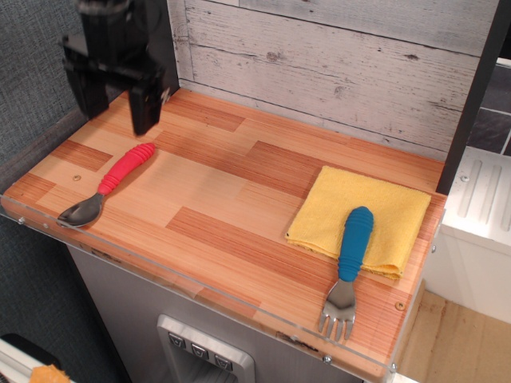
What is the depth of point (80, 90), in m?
0.415
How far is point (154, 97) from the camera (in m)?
0.392
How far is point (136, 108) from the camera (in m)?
0.397
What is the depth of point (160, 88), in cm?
38.8
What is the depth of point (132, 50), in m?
0.392
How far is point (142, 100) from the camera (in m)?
0.387
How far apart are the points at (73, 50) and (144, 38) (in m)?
0.058
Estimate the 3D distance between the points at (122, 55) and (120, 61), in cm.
0.5
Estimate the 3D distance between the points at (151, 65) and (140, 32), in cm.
3.2
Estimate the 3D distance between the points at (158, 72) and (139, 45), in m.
0.039
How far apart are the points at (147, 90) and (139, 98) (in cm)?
0.9
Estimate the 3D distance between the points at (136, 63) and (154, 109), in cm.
4.9
